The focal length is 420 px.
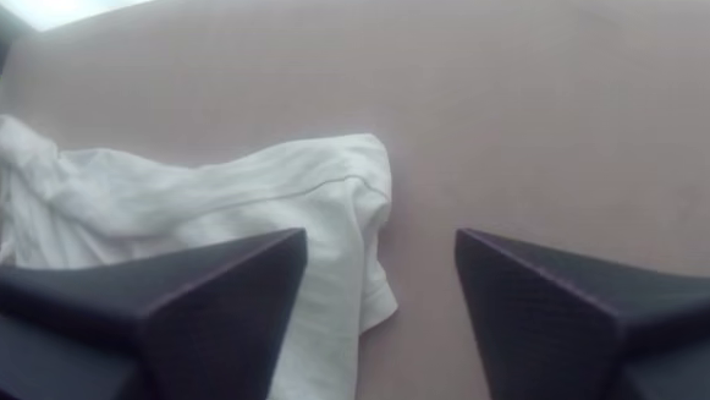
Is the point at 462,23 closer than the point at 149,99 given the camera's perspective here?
Yes

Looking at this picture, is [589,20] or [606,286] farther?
[589,20]

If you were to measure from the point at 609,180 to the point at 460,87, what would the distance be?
3.71 inches

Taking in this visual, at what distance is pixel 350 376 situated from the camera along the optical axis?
0.717ft

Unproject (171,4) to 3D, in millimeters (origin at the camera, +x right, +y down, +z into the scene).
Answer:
(-175, -174, 333)

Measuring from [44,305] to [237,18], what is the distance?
29.5 centimetres

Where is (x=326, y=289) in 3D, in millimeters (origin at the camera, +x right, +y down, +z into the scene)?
(-14, 45, 209)

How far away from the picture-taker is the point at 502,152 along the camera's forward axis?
20.4cm

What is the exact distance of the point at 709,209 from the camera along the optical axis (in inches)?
6.10

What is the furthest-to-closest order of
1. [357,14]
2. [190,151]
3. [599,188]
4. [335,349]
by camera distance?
[190,151]
[357,14]
[335,349]
[599,188]

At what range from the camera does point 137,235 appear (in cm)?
29.0

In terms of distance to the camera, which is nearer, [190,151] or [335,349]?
[335,349]

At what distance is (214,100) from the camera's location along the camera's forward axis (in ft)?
0.948

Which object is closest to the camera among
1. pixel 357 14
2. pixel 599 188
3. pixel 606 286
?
pixel 606 286

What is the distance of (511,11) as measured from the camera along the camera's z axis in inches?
8.18

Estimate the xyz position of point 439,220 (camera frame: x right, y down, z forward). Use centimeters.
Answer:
(4.3, 1.1, 21.4)

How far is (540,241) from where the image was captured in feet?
0.629

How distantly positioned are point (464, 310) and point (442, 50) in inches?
5.59

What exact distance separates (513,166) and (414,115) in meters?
0.061

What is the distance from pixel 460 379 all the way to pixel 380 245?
8.4 centimetres

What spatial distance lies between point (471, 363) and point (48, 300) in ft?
0.640

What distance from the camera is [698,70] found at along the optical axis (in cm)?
16.0

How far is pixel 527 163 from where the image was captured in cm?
19.8
